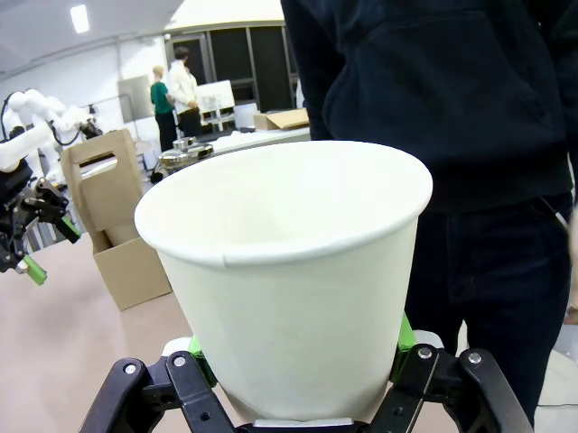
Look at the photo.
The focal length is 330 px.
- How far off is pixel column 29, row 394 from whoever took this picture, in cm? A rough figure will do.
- around 25 cm
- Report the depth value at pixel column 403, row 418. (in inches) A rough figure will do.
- around 3 in
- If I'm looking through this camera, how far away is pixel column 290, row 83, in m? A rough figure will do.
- around 7.12 m
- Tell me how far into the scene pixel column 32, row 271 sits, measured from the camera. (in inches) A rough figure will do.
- around 12 in
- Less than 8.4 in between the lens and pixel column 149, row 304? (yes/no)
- no
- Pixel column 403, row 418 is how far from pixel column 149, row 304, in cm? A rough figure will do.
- around 41 cm
